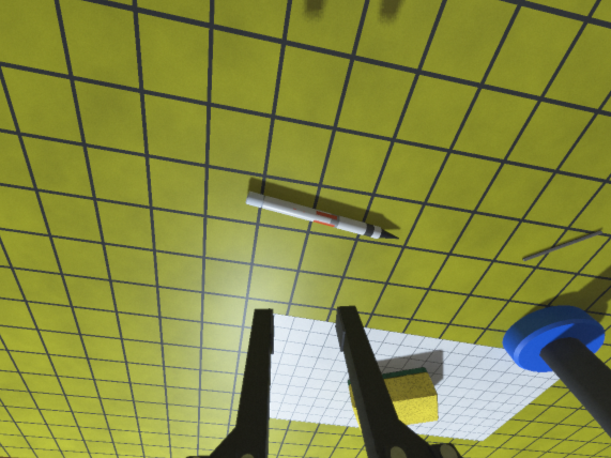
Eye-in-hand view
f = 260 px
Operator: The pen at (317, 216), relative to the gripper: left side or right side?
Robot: Right
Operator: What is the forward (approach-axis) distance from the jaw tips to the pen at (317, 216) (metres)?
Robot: 0.095 m
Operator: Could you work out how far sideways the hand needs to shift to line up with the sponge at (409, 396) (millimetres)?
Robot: Right: 135 mm
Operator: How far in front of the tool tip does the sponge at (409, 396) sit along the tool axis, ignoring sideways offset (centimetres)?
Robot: 7.4 cm
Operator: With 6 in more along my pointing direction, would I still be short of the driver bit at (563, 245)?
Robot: No
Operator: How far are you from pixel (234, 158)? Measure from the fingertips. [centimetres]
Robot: 12.8 cm
